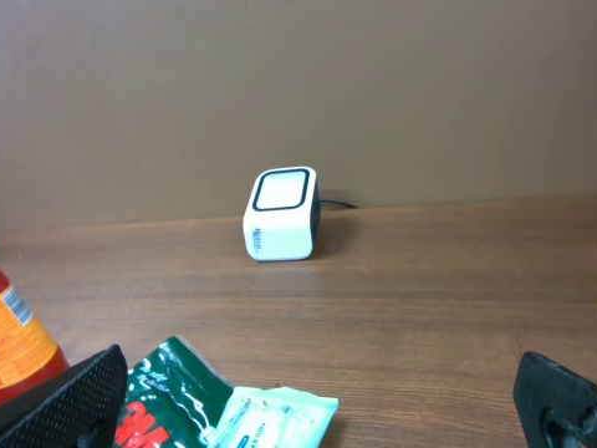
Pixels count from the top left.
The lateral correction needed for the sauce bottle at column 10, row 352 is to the left.
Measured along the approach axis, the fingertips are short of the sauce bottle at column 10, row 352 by 16.9 centimeters.
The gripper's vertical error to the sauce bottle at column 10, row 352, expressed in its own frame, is 15.2 centimeters down.
